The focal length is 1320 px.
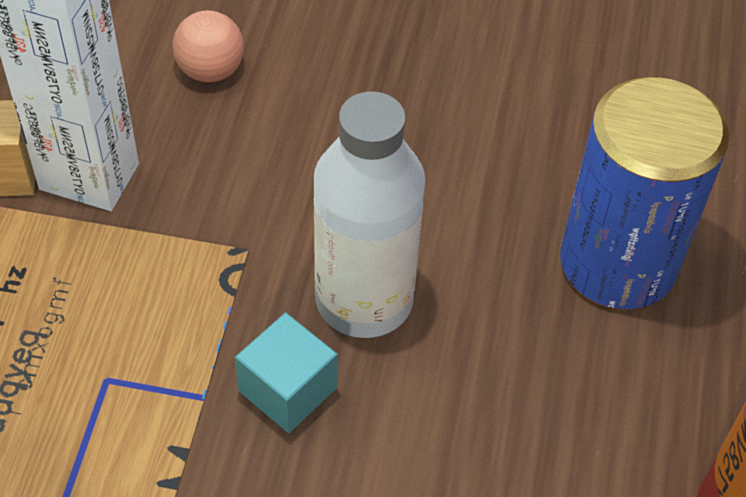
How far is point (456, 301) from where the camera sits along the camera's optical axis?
0.725 m

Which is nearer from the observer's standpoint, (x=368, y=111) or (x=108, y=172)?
(x=368, y=111)

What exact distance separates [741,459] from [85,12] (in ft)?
1.221

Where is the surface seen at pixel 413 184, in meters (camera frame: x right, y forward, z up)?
(0.019, 0.629, 0.030)

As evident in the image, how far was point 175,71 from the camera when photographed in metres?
0.817

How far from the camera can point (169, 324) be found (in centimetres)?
70.9

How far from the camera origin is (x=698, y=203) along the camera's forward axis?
65.4 cm

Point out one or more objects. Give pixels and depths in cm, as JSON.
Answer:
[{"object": "bottle", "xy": [367, 220], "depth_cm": 62.4}, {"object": "cube", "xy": [287, 372], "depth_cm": 65.5}]

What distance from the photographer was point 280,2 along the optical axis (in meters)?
0.854

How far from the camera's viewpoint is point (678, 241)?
67.5 centimetres

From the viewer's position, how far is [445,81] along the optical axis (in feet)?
2.684

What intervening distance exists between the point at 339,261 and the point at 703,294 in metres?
0.214

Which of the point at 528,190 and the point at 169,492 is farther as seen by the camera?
the point at 528,190

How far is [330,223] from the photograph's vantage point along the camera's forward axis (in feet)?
2.092

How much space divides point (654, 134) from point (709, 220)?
0.142m

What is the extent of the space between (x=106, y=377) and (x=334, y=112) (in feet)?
0.720

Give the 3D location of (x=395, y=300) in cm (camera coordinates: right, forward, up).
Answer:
(1.2, 68.9, -2.7)

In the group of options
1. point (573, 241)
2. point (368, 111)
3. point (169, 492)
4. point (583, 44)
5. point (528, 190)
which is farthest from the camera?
point (583, 44)
